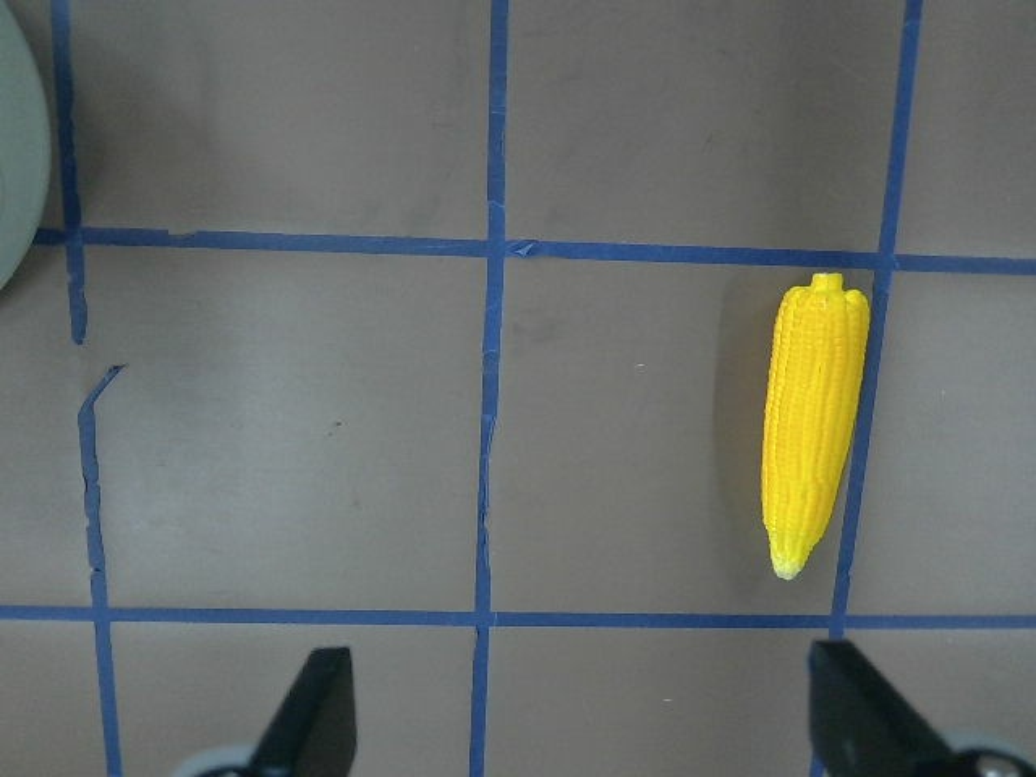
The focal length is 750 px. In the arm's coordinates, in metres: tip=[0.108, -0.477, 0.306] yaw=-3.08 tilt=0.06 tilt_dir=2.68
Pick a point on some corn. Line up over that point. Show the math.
Corn: pixel (821, 319)
Going straight down, the gripper lands at: (520, 419)
Error right in the image ≈ 0.166 m
Error up in the image ≈ 0.059 m
Image right, in the arm's axes = (cos(yaw), sin(yaw)) = (cos(-3.08), sin(-3.08)) = (-0.998, -0.062)
Image up, in the arm's axes = (-sin(yaw), cos(yaw)) = (0.062, -0.998)
Move = error right × image right + error up × image up = 0.166 × (-0.998, -0.062) + 0.059 × (0.062, -0.998) = (-0.162, -0.069) m
New position = tip + move = (0.108, -0.477) + (-0.162, -0.069) = (-0.054, -0.546) m
Distance to move = √((-0.162)² + (-0.069)²) = 0.176 m
Lined up to begin with (within 0.02 m)? 0.176 ≥ 0.02, so no
